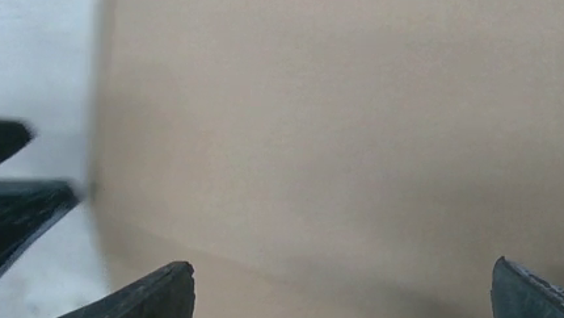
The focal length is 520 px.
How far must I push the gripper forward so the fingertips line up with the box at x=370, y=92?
~6.9 centimetres
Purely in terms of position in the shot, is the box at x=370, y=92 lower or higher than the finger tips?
Higher
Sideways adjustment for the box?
Right 1.0 centimetres
